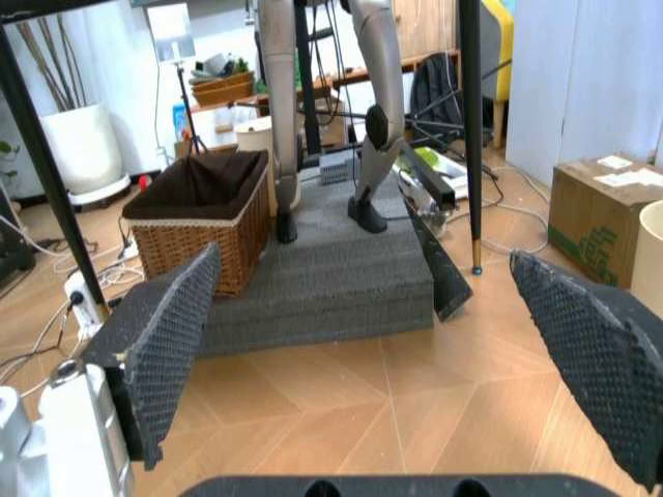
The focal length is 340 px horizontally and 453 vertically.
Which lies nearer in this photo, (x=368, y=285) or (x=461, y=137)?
(x=368, y=285)

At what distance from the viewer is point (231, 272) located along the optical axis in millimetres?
940

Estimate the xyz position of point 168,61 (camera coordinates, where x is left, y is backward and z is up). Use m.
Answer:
(0.891, -1.842, 0.782)

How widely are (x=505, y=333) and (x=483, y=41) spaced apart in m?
1.51

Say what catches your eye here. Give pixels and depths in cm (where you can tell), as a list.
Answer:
- wicker basket [198, 207]
- grey foam platform [332, 269]: 99.9 cm

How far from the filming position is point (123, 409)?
7.1 centimetres

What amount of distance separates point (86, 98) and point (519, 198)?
9.329ft

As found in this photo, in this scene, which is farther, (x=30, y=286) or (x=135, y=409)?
(x=30, y=286)

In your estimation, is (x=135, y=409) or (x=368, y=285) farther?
(x=368, y=285)

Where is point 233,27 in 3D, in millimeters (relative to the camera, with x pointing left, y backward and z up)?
(649, -2265, 1135)

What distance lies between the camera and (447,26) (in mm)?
2063

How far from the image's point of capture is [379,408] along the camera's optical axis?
2.474 feet

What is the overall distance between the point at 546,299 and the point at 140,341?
0.11 meters

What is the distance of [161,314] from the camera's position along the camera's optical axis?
81 mm

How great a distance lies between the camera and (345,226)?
1200 mm

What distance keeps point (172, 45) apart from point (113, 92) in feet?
3.01

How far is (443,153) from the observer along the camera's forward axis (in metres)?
1.91

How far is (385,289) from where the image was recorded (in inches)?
35.21
